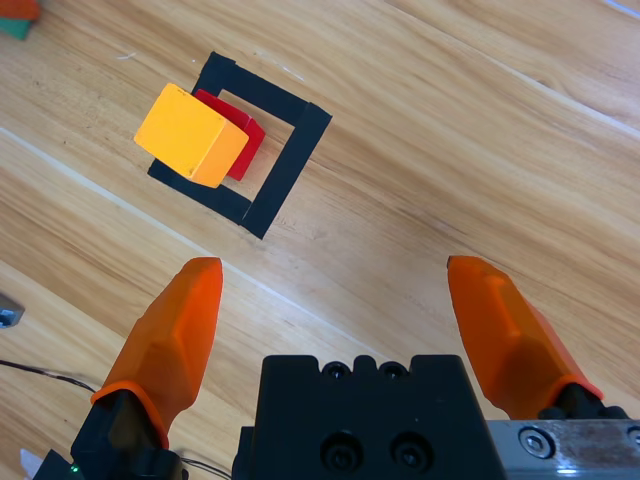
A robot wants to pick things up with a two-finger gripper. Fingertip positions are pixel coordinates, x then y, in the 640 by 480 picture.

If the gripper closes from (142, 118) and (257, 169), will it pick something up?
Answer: Yes

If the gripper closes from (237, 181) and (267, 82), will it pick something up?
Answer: No

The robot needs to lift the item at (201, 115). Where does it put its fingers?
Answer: [[161, 195], [236, 88]]

